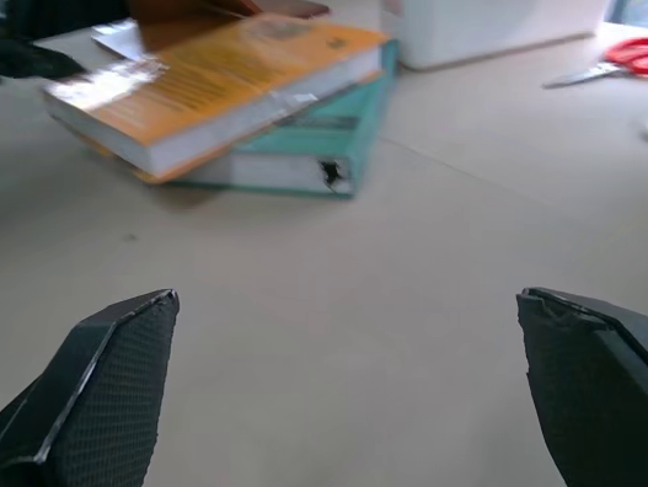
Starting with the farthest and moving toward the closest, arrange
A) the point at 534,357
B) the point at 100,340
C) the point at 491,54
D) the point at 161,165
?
the point at 491,54, the point at 161,165, the point at 534,357, the point at 100,340

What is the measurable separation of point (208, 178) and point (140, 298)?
268 millimetres

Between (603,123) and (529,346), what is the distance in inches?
13.56

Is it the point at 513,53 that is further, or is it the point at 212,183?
the point at 513,53

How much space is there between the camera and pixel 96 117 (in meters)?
0.32

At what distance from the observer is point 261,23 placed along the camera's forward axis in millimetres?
459

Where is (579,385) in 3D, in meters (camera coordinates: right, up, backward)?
(0.040, -0.022, -0.077)

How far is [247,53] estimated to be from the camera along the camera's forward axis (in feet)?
1.29

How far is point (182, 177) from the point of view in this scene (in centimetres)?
35.4

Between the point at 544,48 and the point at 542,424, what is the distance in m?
0.51

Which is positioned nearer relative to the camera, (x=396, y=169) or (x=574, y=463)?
(x=574, y=463)

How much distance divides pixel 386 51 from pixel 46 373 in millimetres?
417

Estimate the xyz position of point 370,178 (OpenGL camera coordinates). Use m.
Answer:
(0.032, 0.045, -0.341)

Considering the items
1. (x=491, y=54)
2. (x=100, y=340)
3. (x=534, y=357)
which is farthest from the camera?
(x=491, y=54)

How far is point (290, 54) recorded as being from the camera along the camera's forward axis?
0.38 m

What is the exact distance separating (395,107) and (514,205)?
6.64 inches

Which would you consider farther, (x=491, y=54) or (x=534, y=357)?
(x=491, y=54)

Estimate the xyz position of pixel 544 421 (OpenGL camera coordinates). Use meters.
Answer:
(0.040, -0.032, -0.088)

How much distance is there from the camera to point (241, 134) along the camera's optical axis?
329 mm

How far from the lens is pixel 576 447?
3.06 inches

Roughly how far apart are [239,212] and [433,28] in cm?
26.9

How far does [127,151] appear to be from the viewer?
31.0 centimetres

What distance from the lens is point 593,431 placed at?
7.4 centimetres
